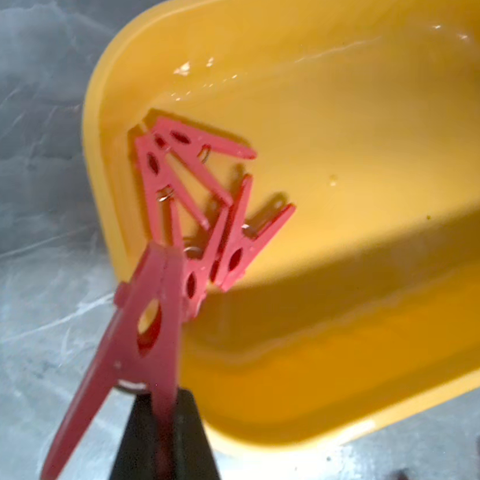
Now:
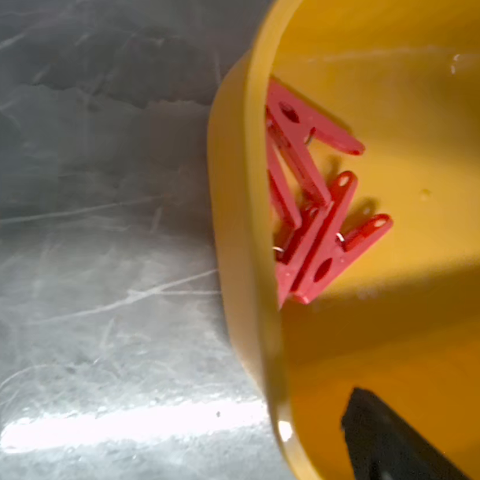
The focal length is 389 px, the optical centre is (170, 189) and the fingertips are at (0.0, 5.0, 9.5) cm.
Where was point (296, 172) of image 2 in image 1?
[202, 184]
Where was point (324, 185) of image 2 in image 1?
[226, 189]
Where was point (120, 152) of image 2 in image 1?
[57, 196]
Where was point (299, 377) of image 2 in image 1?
[235, 361]
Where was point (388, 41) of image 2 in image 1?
[265, 61]
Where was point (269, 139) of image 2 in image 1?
[163, 164]
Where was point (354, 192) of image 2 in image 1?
[251, 190]
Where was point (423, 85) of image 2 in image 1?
[312, 88]
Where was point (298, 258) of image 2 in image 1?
[210, 254]
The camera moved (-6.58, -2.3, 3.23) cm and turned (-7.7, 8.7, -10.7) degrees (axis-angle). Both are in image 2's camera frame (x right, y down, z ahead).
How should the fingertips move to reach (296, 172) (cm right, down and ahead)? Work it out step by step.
Match in image 1: (202, 184)
Lens distortion: small
Corrected for the turn = (202, 184) rotated by (7.7, -8.7, 10.7) degrees = (148, 132)
Disparity in x = 148 − 296 = -148 px
Pixels from centre = 148 − 170 = -22 px
Depth = (focal length × move right − pixels from centre × move ahead) / disparity = (389 × (-6.58) − (-22) × 3.23) / (-148) = (-2559.62 − (-71.06)) / (-148) = -2488.56 / (-148) = 16.8 cm
Right of the camera = (x − centre x) × depth / focal length = (296 − 170) × 16.8 / 389 = 5.4 cm
Down from the camera = (y − centre y) × depth / focal length = (172 − 189) × 16.8 / 389 = -0.7 cm
From the fingertips = (right, down, depth) − fingertips = (5.4, -0.7, 16.8) − (0.0, 5.0, 9.5) = (5.4, -5.7, 7.3) cm
Would the fingertips close on that exact spot? no
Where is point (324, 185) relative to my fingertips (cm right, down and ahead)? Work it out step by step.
Match in image 1: (226, 189)
Lens distortion: small
Corrected for the turn = (226, 189) rotated by (7.7, -8.7, 10.7) degrees = (171, 142)
Disparity in x = 171 − 324 = -153 px
Pixels from centre = 171 − 170 = 1 px
Depth = (focal length × move right − pixels from centre × move ahead) / disparity = (389 × (-6.58) − 1 × 3.23) / (-153) = (-2559.62 − 3.23) / (-153) = -2562.85 / (-153) = 16.8 cm
Right of the camera = (x − centre x) × depth / focal length = (324 − 170) × 16.8 / 389 = 6.7 cm
Down from the camera = (y − centre y) × depth / focal length = (185 − 189) × 16.8 / 389 = -0.2 cm
From the fingertips = (right, down, depth) − fingertips = (6.7, -0.2, 16.8) − (0.0, 5.0, 9.5) = (6.7, -5.2, 7.3) cm
Would the fingertips close on that exact spot? no
